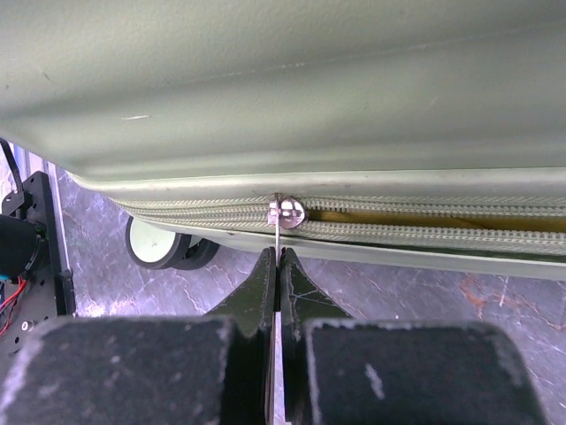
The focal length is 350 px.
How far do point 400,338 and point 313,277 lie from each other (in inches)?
8.27

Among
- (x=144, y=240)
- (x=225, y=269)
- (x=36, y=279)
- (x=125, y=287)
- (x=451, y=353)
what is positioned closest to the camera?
(x=451, y=353)

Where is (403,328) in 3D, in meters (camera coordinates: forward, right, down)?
(0.034, 0.012, 0.011)

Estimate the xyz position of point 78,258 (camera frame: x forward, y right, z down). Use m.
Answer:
(0.347, -0.207, 0.046)

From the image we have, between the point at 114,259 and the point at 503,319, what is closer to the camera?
the point at 503,319

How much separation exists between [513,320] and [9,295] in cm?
44.6

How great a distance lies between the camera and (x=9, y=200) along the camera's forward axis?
0.417 m

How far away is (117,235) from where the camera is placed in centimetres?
33.5

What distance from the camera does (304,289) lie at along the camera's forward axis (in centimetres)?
9.7

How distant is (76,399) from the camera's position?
3.0 centimetres

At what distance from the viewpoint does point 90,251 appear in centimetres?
34.3

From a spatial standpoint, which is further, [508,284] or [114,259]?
[114,259]

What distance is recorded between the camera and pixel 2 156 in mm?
454

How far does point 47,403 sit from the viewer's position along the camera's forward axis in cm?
3.0

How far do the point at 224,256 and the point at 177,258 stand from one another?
0.148ft

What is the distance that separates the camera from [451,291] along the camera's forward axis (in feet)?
0.667

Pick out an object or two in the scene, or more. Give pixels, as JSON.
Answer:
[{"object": "zipper", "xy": [424, 228]}]

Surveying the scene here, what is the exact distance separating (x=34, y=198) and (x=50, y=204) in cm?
2.9
